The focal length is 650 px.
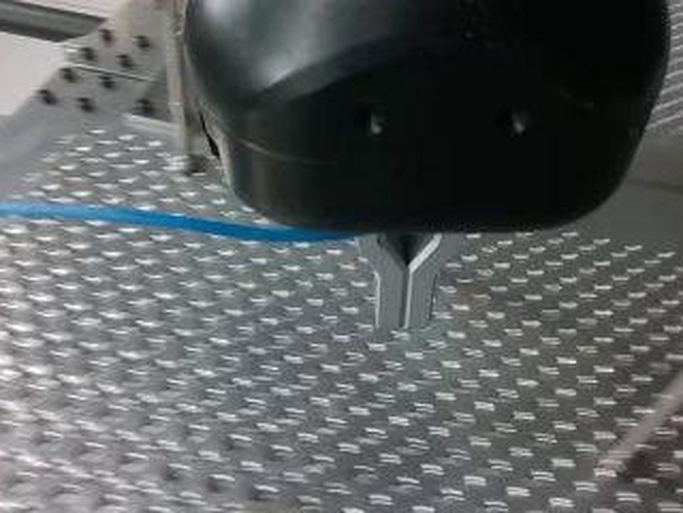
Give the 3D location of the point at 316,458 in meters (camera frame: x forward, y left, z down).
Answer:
(0.297, 0.011, 0.093)

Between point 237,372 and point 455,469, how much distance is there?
0.115 metres

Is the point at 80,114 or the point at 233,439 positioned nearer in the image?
the point at 233,439

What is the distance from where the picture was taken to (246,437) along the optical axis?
0.302 m

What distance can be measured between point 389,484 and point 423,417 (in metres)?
0.038

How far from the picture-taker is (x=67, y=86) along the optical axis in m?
0.479

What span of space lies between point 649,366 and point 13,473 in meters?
0.316

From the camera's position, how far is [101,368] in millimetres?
322

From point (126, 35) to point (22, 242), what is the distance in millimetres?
234

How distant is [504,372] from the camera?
1.104ft

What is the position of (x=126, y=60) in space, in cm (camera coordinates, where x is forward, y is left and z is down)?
(50.9, 16.5, -15.1)

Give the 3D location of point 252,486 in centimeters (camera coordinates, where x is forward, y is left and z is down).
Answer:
(28.6, 3.9, 10.1)

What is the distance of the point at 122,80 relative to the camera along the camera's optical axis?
1.609 feet

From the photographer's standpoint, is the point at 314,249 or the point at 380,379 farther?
the point at 314,249

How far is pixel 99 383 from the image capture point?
0.315m

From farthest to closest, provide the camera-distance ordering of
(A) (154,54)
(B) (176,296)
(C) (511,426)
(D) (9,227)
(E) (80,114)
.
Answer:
(A) (154,54) > (E) (80,114) > (D) (9,227) > (B) (176,296) > (C) (511,426)

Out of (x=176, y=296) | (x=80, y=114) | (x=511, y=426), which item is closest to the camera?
(x=511, y=426)

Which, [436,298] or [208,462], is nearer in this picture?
[208,462]

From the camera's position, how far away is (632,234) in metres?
0.417

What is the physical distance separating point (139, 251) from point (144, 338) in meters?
0.063

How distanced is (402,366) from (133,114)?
0.264 metres

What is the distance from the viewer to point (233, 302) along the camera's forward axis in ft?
1.160

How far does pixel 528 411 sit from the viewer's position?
322mm
